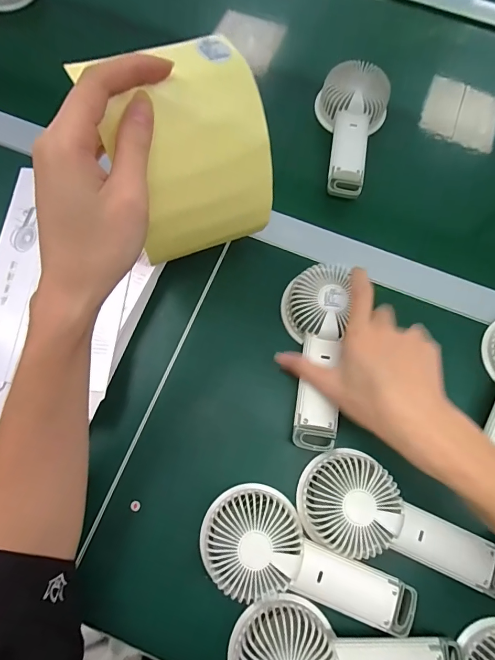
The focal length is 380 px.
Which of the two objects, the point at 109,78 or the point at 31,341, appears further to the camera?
the point at 31,341

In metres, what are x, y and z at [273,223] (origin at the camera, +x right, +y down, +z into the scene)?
(0.029, -0.117, 0.421)

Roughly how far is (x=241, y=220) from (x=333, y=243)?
0.153m

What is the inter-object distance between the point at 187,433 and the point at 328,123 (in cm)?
41.5

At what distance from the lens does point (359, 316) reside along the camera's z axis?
0.335 metres

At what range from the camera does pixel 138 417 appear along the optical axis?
0.379 metres

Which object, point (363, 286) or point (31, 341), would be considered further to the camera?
point (363, 286)

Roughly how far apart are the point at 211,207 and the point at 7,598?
29.2 cm

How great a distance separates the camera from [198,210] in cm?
28.8

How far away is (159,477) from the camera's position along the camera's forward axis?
0.372 meters

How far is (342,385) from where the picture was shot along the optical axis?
12.91 inches

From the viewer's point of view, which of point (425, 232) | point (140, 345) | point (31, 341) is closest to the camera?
point (31, 341)

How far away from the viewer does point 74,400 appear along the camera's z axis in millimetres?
265

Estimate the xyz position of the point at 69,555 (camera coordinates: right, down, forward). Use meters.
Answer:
(-0.138, 0.175, 0.297)

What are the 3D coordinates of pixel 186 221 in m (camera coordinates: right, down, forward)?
(-0.046, -0.082, 0.289)

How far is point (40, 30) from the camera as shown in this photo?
533mm

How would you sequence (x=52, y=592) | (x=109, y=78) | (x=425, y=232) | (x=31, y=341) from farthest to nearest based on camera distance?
(x=425, y=232) → (x=52, y=592) → (x=31, y=341) → (x=109, y=78)

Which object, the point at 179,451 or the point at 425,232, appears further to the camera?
the point at 425,232

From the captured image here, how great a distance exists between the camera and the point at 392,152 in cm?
91.3

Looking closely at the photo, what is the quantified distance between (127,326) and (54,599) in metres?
0.228

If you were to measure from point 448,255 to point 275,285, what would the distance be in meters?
0.669

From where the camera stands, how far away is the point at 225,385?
412 millimetres

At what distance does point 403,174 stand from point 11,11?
80.2 centimetres
